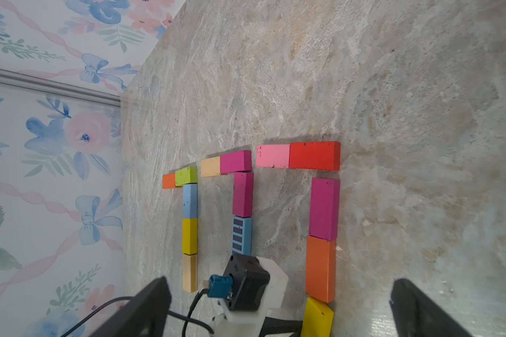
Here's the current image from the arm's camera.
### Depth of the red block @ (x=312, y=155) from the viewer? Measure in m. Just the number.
0.272

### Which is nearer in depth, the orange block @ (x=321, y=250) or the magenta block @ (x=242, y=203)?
orange block

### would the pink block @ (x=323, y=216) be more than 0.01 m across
yes

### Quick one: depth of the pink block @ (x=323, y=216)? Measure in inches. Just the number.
10.2

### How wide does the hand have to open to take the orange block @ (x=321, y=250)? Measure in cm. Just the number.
3.3

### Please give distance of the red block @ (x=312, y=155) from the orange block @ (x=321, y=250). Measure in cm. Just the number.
9.9

